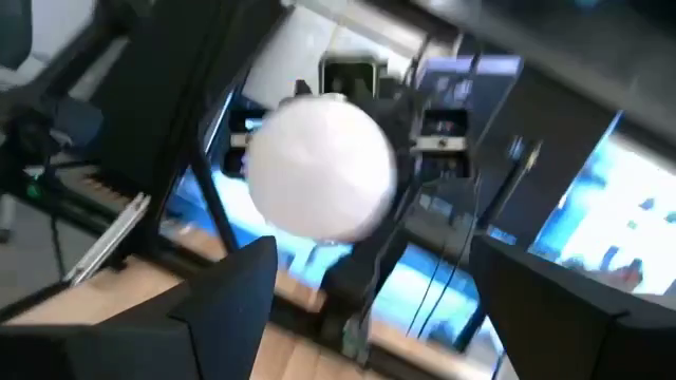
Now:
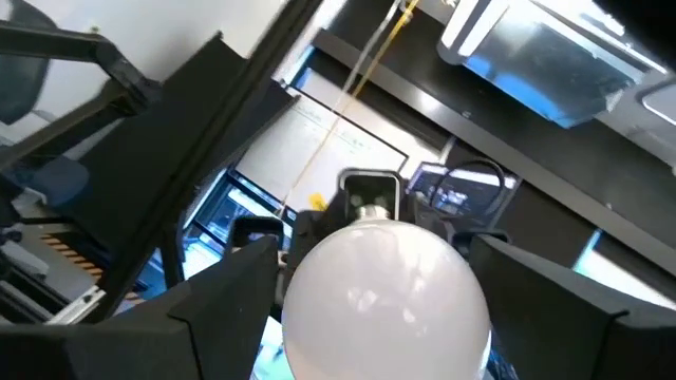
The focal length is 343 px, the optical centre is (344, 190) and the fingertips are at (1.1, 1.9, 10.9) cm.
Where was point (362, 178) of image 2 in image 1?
[344, 67]
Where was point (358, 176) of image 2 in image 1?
[337, 65]
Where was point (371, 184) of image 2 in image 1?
[353, 72]
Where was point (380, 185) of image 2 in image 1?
[362, 72]
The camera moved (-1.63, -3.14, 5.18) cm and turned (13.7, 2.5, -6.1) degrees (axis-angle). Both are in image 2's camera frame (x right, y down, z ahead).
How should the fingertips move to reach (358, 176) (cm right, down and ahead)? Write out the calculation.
In image 1: (337, 65)
Lens distortion: small, but the point shifts too little to triangulate reliably
Depth by eye ~ 26.3 cm
Right of the camera = (x - centre x) * depth / focal length = (358 - 344) * 26.3 / 343 = 1.1 cm
Down from the camera = (y - centre y) * depth / focal length = (176 - 190) * 26.3 / 343 = -1.1 cm
Offset = (right, down, depth) - fingertips = (1.1, -1.1, 26.3) - (1.1, 1.9, 10.9) = (0.0, -3.0, 15.4) cm
Between the fingers? no
